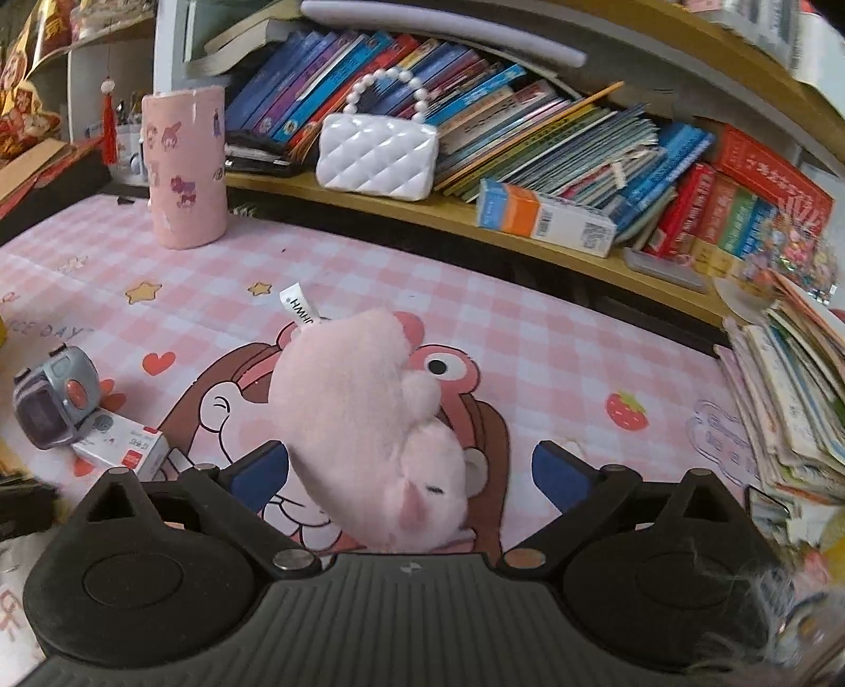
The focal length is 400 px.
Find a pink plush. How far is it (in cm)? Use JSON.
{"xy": [374, 456], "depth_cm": 14.3}
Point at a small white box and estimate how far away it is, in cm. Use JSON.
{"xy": [115, 439], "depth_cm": 16.3}
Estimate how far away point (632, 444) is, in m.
0.24
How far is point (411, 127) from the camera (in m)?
0.35
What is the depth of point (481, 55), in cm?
33.5
